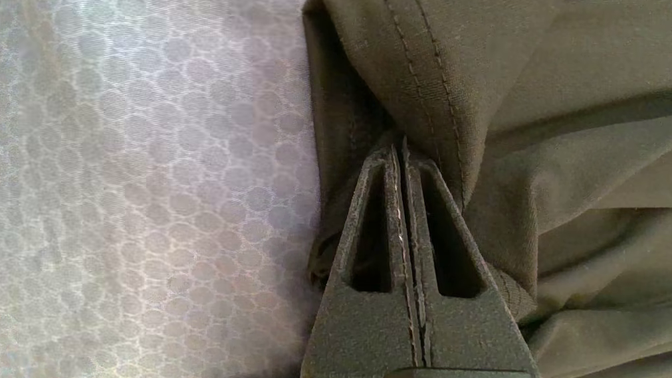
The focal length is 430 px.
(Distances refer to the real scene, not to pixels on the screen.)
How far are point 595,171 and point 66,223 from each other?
16.3cm

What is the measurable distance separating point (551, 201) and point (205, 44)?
114 mm

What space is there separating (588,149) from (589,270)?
2.24 inches

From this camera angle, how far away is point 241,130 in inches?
4.77

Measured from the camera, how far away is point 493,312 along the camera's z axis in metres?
0.078

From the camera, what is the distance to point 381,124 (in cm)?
12.5

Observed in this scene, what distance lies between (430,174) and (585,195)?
0.212 feet

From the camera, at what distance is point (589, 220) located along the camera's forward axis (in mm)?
164

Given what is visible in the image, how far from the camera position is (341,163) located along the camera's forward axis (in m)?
0.127

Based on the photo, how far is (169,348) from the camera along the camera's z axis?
140mm

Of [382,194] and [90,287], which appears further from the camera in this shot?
[90,287]

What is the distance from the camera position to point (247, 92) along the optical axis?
0.392 feet

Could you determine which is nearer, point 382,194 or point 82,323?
point 382,194

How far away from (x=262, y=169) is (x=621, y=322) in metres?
0.166

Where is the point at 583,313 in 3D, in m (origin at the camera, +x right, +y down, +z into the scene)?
(0.101, 0.051, 0.171)

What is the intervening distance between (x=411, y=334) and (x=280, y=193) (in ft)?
0.209

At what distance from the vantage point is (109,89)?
0.115 meters

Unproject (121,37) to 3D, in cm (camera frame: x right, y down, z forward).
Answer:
(-5.5, -3.9, 11.3)

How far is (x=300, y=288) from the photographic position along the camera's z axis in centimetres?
13.7

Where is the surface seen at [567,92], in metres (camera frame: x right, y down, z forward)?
(0.077, -0.032, 0.137)
